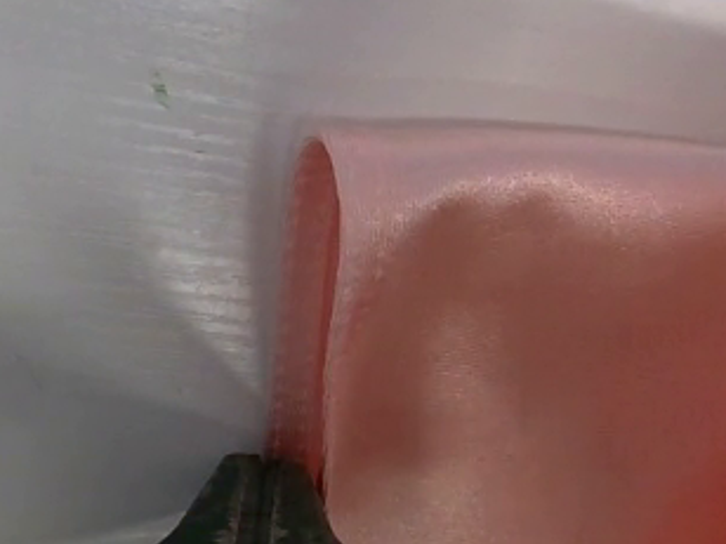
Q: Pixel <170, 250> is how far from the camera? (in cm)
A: It's 12.7 centimeters away.
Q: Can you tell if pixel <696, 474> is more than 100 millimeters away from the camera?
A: Yes
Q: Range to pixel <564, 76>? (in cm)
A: Roughly 14.4 centimeters from the viewpoint.
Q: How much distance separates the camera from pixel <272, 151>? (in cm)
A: Pixel <272, 151> sits about 12.8 centimeters away.
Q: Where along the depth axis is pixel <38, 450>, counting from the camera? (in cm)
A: 12.9 centimeters from the camera.
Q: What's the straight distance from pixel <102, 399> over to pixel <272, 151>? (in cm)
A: Close to 4.3 centimeters.
